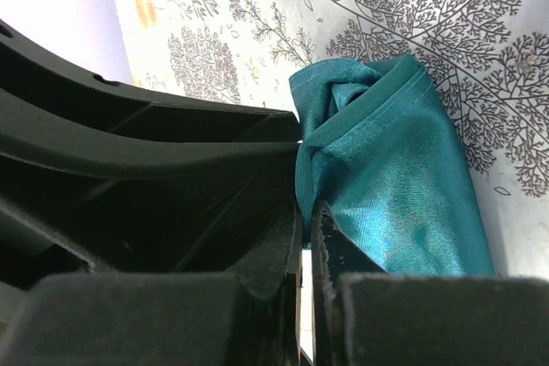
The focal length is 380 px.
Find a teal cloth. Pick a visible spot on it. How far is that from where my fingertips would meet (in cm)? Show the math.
Where the fingertips would meet: at (307, 207), depth: about 14.9 cm
Teal cloth: at (381, 156), depth: about 13.8 cm
Ahead = object depth - fingertip depth = 13.8 - 14.9 = -1.1 cm
Right of the fingertips: about 2.7 cm
Down from the fingertips: about -2.0 cm
Straight-line distance = sqrt(ahead^2 + right^2 + down^2) = sqrt((-1.1)^2 + 2.7^2 + (-2.0)^2) = 3.5 cm
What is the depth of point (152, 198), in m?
0.112
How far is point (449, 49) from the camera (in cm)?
13.3
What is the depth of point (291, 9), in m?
0.197
